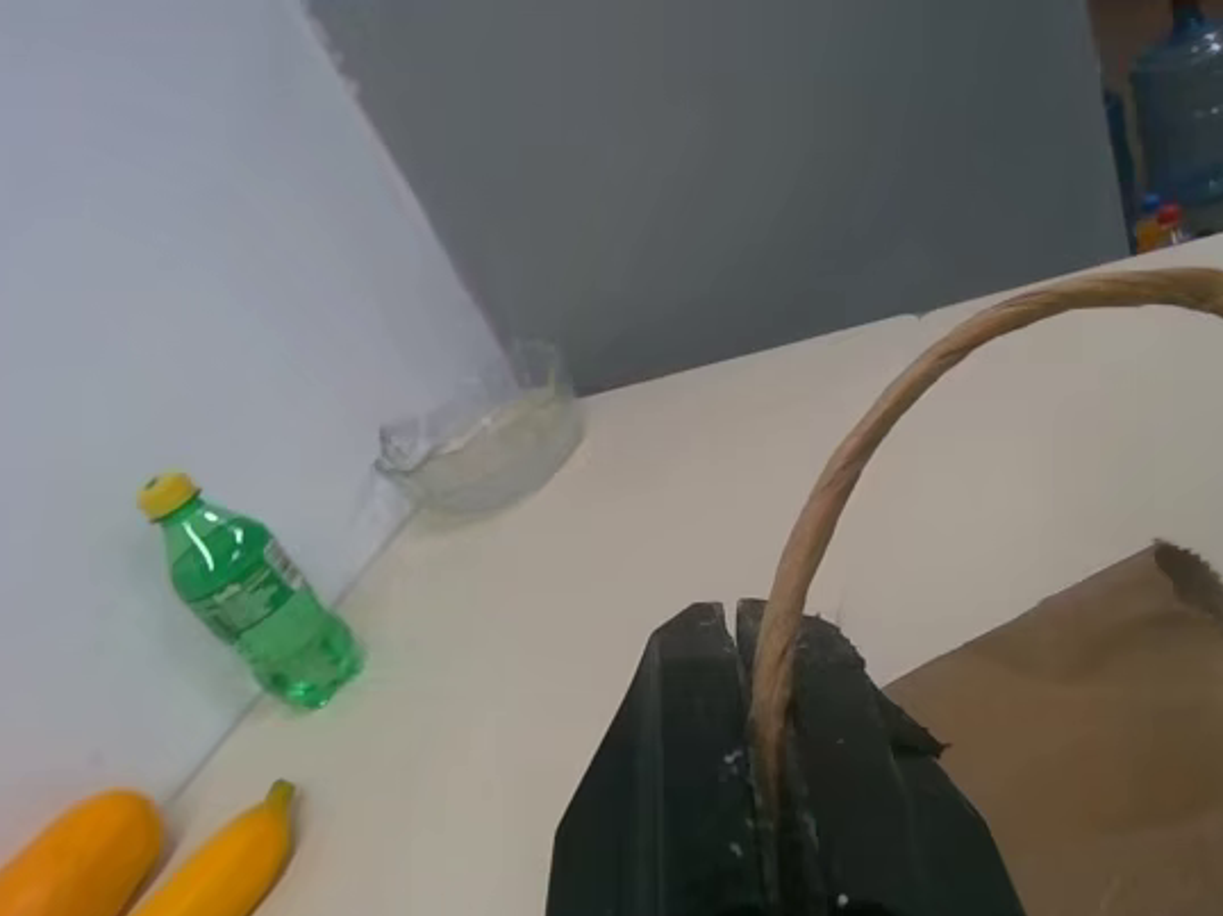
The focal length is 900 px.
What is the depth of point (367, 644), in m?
0.594
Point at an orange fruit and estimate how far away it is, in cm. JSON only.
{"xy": [42, 898], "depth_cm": 43.4}
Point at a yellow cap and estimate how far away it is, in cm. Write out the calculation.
Position in the image: (167, 494)
Opposite edges: (141, 510), (185, 478)
Span in pixels = sqrt((185 - 141)**2 + (510 - 478)**2) = 54 px
Actual span ~ 2.9 cm
Depth = focal length * actual span / span in pixels = 900 * 2.9 / 54 = 48.3 cm
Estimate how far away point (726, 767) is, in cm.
6.5
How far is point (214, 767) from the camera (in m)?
0.554
